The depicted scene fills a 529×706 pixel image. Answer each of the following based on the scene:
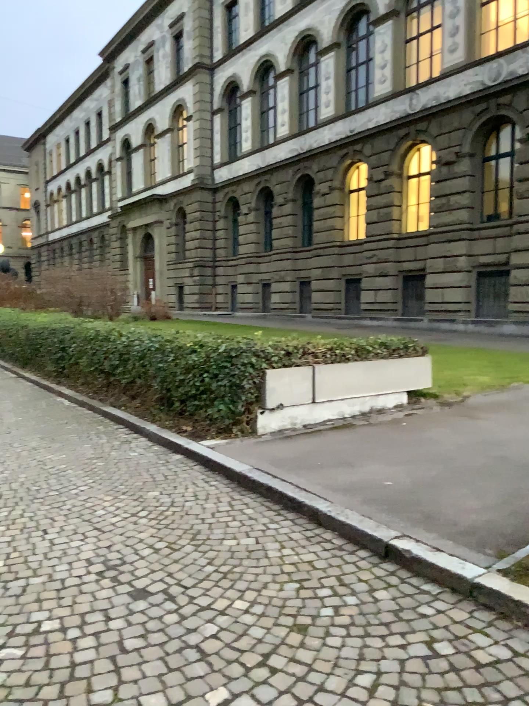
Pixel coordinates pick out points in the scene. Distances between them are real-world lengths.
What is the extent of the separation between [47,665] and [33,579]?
0.84 meters

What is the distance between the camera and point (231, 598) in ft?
9.82

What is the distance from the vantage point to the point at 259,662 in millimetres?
2467

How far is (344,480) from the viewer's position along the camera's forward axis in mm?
4578

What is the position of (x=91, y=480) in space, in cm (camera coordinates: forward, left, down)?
(493, 146, 114)

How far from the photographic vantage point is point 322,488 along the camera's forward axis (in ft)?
14.3

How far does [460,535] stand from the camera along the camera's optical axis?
3.50 meters

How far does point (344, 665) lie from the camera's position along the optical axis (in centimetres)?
245

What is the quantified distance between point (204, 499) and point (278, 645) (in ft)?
6.64

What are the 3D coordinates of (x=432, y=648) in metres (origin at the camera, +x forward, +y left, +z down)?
(2.56, -0.74, 1.33)

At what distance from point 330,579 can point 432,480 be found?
1.62m

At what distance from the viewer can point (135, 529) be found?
3898 millimetres

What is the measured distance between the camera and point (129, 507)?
431 cm

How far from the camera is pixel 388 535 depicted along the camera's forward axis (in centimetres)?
355

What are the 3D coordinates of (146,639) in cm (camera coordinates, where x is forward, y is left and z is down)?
(263, 53, 133)
